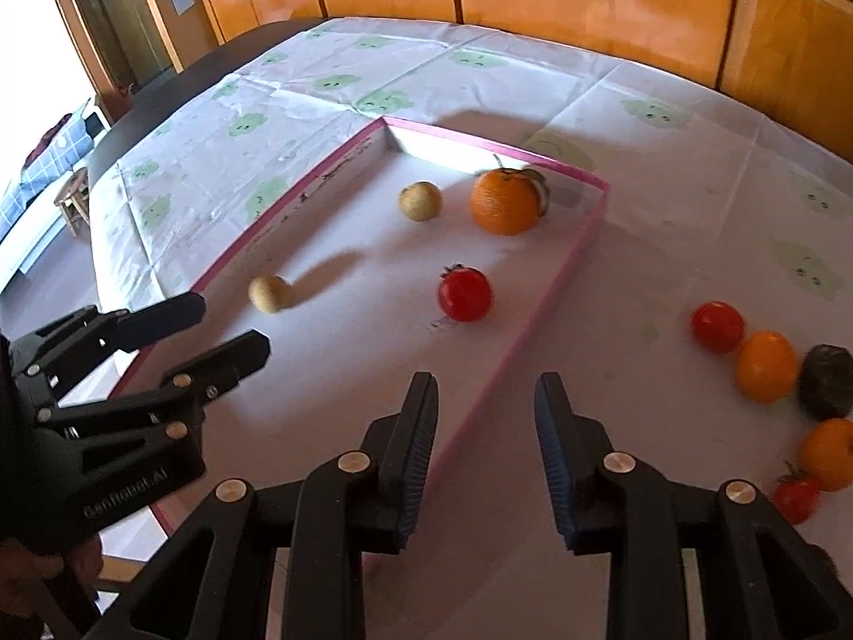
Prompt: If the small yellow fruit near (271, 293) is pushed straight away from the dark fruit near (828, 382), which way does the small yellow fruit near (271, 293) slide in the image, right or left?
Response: Left.

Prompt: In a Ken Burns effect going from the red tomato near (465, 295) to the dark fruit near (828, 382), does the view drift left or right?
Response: Right.

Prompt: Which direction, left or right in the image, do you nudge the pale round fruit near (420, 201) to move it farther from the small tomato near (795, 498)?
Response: Left.

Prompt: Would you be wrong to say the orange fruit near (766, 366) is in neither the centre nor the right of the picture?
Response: Yes.

